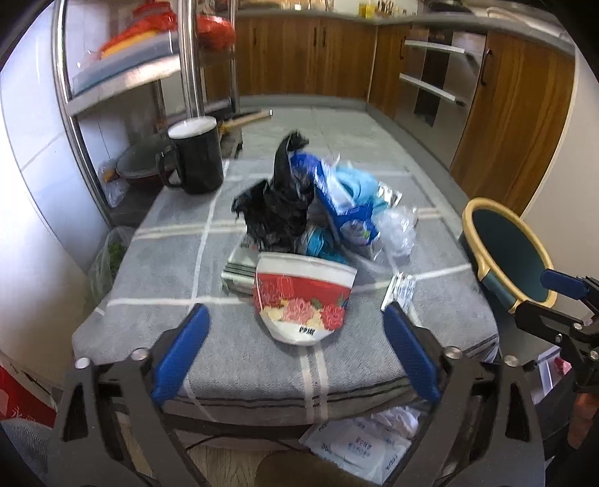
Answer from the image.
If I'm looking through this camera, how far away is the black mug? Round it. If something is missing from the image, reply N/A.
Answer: ~12 inches
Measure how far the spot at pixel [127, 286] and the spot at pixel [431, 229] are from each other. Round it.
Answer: ~18 inches
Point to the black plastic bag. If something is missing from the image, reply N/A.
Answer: [276, 213]
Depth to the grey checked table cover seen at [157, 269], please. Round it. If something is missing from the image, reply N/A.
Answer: ~10 inches
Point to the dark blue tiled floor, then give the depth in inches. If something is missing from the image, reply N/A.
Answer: N/A
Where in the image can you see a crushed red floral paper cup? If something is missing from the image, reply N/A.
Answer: [303, 299]
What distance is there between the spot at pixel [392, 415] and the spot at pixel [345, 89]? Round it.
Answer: ~72 inches
